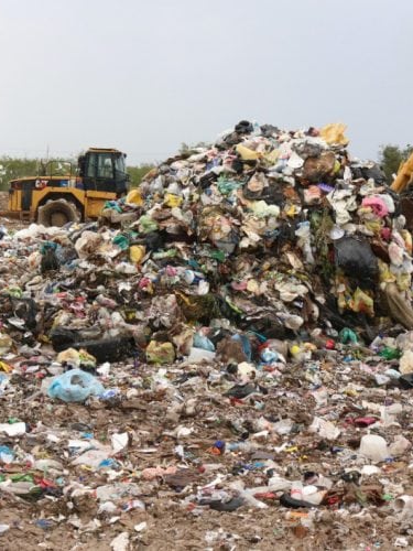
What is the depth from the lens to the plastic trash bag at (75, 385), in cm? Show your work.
Opposite edges: (48, 396), (98, 378)
Physical size across the view ≈ 32.1 cm
Size in the image = √((98 − 48)² + (396 − 378)²) = 53 px
Focal length ≈ 840 px
Distance from the camera = focal length × physical size / size in the image = 840 × 32.1 / 53 = 508.8 cm
